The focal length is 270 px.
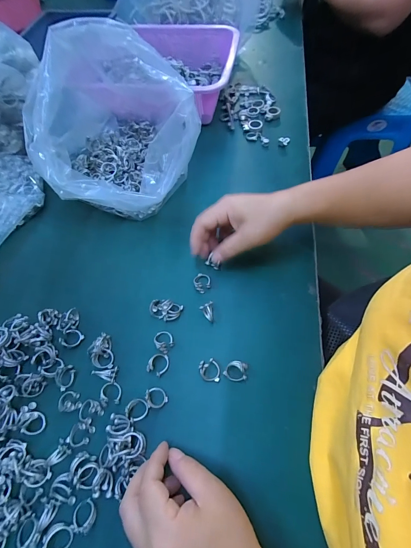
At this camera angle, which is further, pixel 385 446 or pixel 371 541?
pixel 385 446

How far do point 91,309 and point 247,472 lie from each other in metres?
0.254

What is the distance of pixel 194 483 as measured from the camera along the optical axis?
0.217 meters

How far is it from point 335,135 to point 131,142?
30.97 inches

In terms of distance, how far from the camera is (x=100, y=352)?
0.305 m

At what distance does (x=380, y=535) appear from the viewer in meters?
0.134

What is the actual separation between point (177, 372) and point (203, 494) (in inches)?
4.46

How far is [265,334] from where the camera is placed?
31.9 centimetres

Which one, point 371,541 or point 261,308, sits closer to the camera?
point 371,541

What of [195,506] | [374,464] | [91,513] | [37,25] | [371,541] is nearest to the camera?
[371,541]

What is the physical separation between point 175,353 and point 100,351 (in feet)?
0.277

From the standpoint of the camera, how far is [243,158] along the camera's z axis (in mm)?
466

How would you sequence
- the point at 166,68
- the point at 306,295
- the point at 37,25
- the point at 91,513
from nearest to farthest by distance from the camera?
the point at 91,513 → the point at 306,295 → the point at 166,68 → the point at 37,25

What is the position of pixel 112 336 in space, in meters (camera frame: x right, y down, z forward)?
(-0.111, 0.074, 0.322)

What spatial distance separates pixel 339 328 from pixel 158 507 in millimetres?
257

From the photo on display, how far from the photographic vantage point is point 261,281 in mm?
345

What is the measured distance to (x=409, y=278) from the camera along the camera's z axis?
19.7 cm

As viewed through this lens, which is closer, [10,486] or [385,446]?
[385,446]

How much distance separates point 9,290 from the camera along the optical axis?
1.216ft

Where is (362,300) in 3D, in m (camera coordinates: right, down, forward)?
(0.197, 0.034, 0.339)

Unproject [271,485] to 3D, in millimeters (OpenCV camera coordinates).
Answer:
(59, 190, 241)

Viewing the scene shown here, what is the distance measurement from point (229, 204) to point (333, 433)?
242 millimetres

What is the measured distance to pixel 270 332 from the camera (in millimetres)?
319
